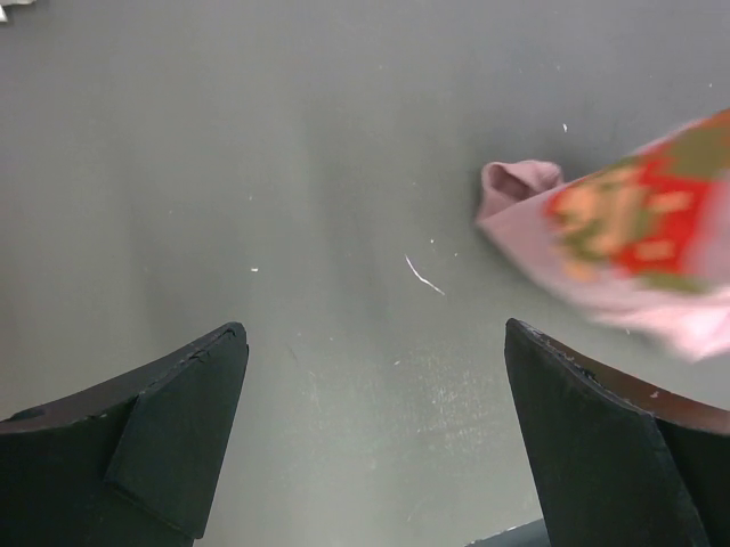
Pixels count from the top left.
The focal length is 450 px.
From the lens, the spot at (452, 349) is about 33 cm away.
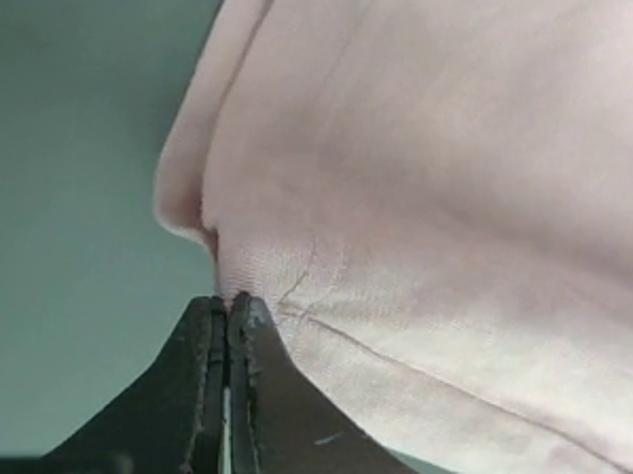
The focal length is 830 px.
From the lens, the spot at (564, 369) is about 23 cm away.
